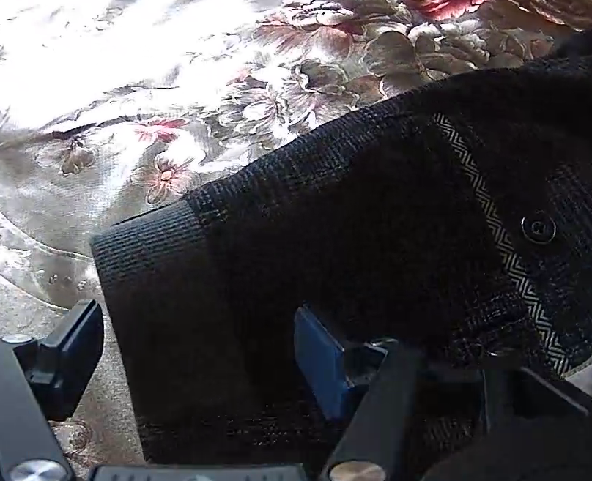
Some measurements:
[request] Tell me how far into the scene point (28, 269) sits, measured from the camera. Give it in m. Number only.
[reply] 0.243
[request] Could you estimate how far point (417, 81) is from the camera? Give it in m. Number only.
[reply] 0.318
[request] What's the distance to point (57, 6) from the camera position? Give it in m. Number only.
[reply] 0.511
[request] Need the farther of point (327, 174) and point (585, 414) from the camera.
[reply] point (327, 174)
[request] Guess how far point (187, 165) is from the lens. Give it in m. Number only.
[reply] 0.284
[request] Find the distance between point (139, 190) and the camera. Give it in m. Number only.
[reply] 0.275
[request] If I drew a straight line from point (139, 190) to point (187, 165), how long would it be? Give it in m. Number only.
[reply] 0.029
